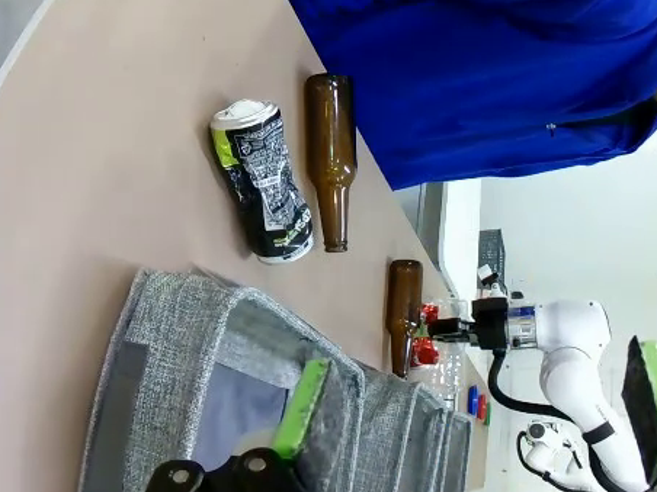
Is the brown bottle at pixel x=327, y=92 or the dark can at pixel x=247, y=131 the larger object? Tell me briefly.
Answer:
The brown bottle is the bigger object.
What's the dark can at pixel x=247, y=131's width? Tell me briefly.
Answer:
It measures about 54 millimetres.
From the camera's point of view, which is nearer: the brown bottle at pixel x=327, y=92 or the dark can at pixel x=247, y=131? Tell me briefly.
Answer:
The dark can is the nearer one.
Judging by the image, how wide do you think the brown bottle at pixel x=327, y=92 is? Tell me briefly.
Answer:
roughly 51 millimetres
What's the 3D distance the brown bottle at pixel x=327, y=92 to the dark can at pixel x=247, y=131? Tell me briefly.
Answer:
Around 176 millimetres, point to point.
